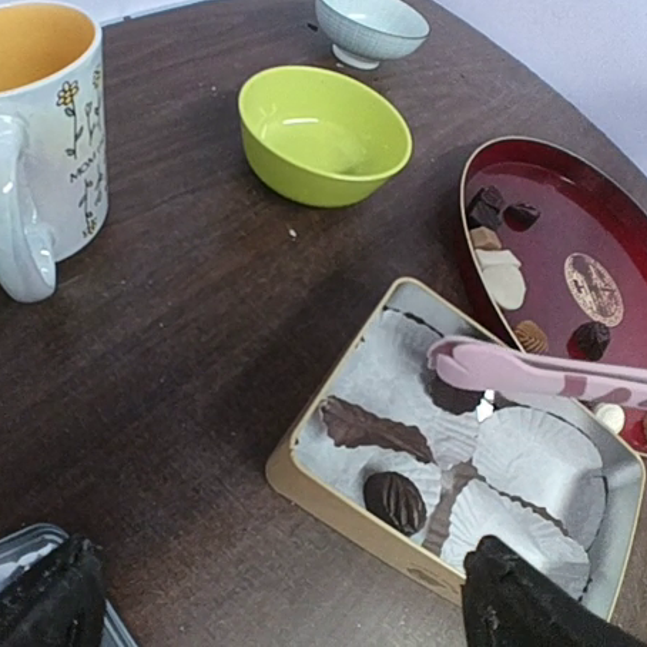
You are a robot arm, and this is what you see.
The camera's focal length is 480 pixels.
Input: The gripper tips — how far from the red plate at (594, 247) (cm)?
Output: Estimated at 41.9 cm.
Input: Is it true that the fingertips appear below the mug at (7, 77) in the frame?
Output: Yes.
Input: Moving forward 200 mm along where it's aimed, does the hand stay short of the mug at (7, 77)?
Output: no
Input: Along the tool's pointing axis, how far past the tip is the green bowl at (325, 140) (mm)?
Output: The green bowl at (325, 140): 288 mm.
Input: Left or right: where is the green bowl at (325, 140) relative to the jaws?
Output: For the green bowl at (325, 140), it's right.
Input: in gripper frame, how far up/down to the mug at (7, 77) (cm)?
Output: You'd move 11.7 cm up.
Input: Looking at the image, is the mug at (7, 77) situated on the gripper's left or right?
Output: Left, that's it.
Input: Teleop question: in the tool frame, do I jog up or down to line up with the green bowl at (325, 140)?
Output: The gripper should go up.
